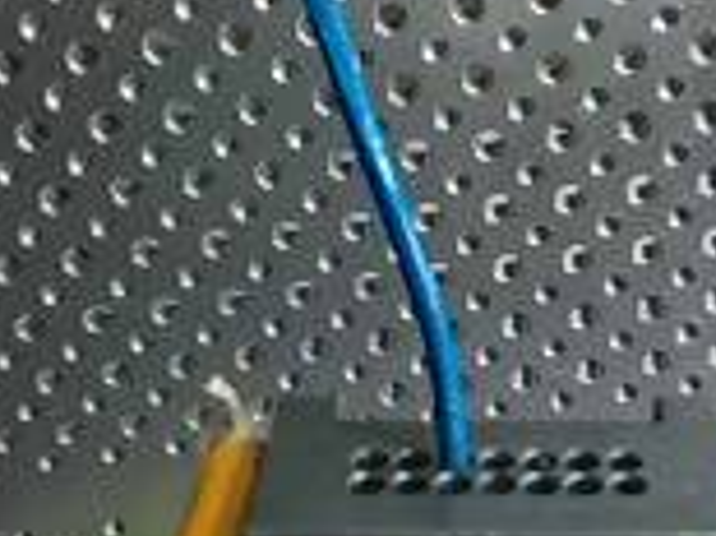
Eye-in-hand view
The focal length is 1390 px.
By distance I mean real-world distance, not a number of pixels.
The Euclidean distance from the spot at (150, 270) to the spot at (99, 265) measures 14 millimeters.
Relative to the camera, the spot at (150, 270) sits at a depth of 402 millimeters.
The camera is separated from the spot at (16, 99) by 376 millimeters.
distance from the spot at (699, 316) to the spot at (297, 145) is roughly 127 millimeters
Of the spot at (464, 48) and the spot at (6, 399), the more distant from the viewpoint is the spot at (6, 399).
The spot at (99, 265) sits 403 millimeters from the camera.
